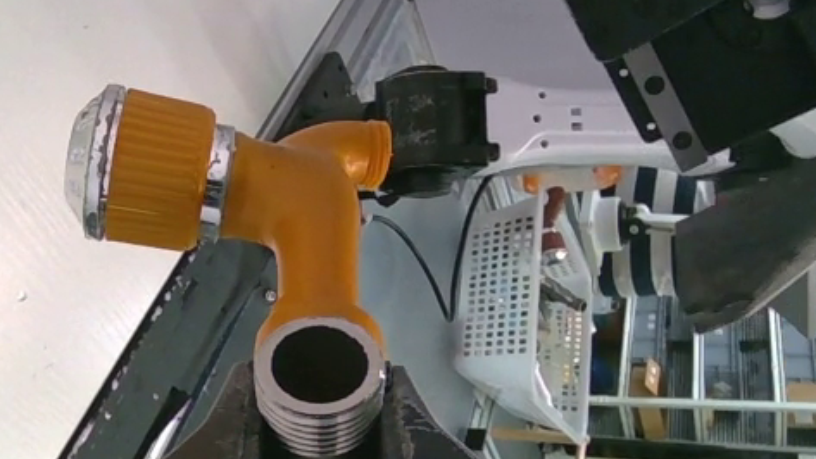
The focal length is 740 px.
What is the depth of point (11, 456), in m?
0.356
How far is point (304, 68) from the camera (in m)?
0.611
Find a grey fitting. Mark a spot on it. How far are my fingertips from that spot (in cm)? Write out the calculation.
Where the fingertips would meet: at (327, 379), depth ≈ 14.9 cm
Grey fitting: at (318, 358), depth ≈ 13.5 cm
Ahead = object depth − fingertip depth = 13.5 − 14.9 = -1.4 cm
Right of the fingertips ≈ -0.2 cm
Down from the fingertips ≈ -0.6 cm
Straight-line distance = √(ahead² + right² + down²) = √((-1.4)² + (-0.2)² + (-0.6)²) = 1.5 cm
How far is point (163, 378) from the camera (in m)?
0.448
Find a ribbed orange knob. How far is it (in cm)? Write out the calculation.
Location: (166, 128)
Opposite edges: (148, 246), (169, 99)
Apparent size = √((169 − 148)² + (246 − 99)²) = 148 px
Actual size ≈ 3.5 cm
Distance = focal length × actual size ÷ apparent size = 740 × 3.5 ÷ 148 = 17.5 cm
